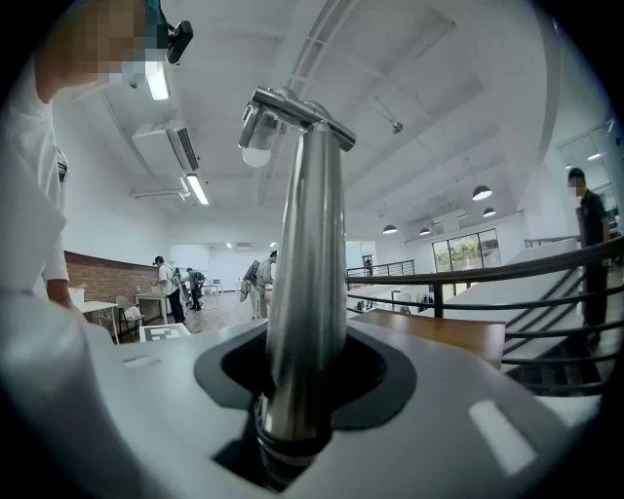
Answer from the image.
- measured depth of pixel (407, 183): 13.5 feet
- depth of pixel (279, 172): 11.0 feet
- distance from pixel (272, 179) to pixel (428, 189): 17.1 feet
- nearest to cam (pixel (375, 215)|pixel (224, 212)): Pixel (224, 212)
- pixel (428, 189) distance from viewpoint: 13.9 feet
